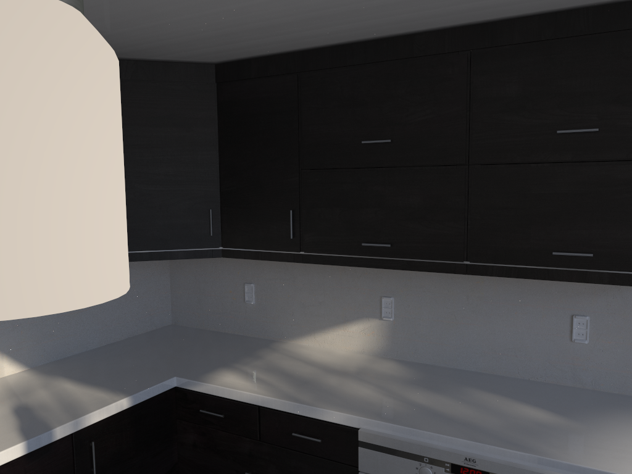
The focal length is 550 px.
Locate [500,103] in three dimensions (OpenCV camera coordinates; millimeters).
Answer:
(651, -502, 1934)

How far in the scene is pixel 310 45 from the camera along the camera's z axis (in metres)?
2.26

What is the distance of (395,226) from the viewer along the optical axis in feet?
7.14

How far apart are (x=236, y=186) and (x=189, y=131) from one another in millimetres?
335

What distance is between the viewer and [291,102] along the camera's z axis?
2.35m

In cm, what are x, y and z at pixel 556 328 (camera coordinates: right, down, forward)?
(98, 34, 223)

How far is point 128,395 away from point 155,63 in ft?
4.75

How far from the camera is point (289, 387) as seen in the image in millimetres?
2249

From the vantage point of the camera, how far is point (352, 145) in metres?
2.23

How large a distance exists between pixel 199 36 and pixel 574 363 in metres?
1.97

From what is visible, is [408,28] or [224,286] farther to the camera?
[224,286]

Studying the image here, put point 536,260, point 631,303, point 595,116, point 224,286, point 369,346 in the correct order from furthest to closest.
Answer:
point 224,286, point 369,346, point 631,303, point 536,260, point 595,116

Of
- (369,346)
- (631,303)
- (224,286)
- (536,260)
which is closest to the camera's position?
(536,260)

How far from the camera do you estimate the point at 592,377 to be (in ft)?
7.16

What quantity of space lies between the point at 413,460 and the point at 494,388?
1.83 feet

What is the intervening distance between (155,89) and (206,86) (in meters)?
0.23

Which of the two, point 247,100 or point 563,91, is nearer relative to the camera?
point 563,91

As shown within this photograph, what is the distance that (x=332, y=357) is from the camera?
8.63ft

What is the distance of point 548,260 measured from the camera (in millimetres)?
1908

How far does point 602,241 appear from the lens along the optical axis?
182 cm

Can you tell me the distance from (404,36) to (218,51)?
80 centimetres

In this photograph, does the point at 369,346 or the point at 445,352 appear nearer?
the point at 445,352

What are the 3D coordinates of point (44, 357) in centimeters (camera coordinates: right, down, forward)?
(-128, 53, 258)
